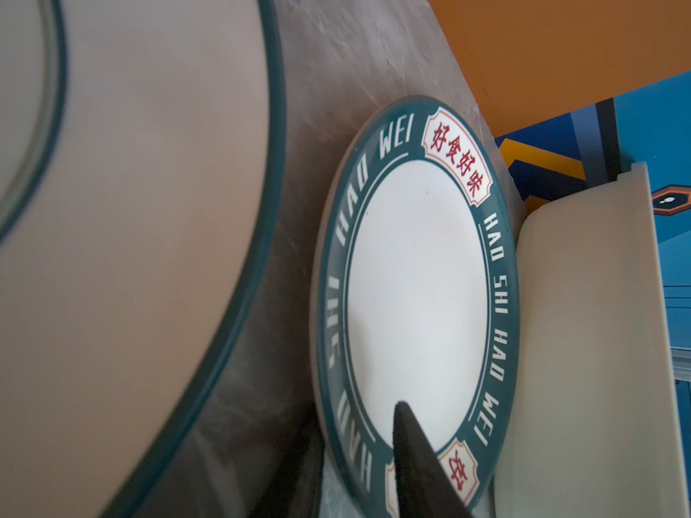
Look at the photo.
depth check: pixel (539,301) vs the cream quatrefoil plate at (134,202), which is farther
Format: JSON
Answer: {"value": "pixel (539,301)"}
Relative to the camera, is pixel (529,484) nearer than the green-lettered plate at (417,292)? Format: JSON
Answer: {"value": false}
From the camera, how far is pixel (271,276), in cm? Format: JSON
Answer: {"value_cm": 9.2}
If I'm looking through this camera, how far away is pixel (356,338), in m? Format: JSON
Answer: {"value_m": 0.106}
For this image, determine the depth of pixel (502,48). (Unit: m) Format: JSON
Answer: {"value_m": 0.197}
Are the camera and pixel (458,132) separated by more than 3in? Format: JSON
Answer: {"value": true}
